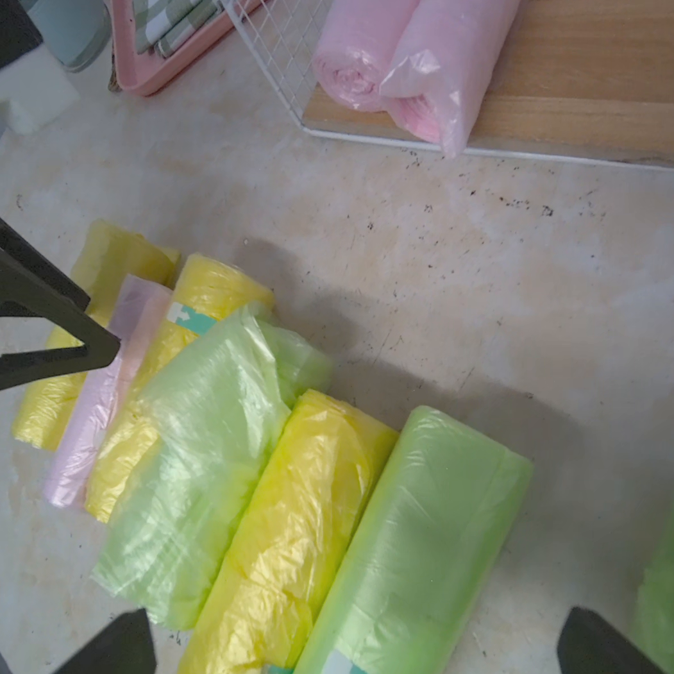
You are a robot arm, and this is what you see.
Hey, is the pale pink cylindrical roll near (143, 301) within 10 centimetres of your fingertips right now? Reply YES or NO.

NO

Hey, is the green roll near (451, 488) within 16 centimetres of your fingertips right now? Reply YES or NO.

YES

